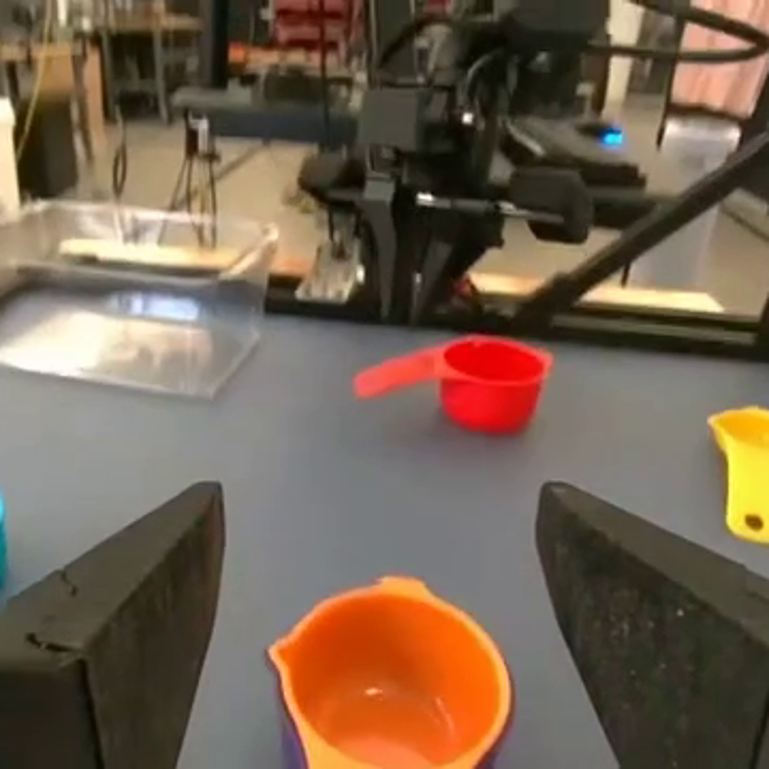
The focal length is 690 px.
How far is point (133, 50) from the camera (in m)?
5.119
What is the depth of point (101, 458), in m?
0.457
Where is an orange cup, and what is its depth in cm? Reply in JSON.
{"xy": [396, 691], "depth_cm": 28.0}
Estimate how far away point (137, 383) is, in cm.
54.0
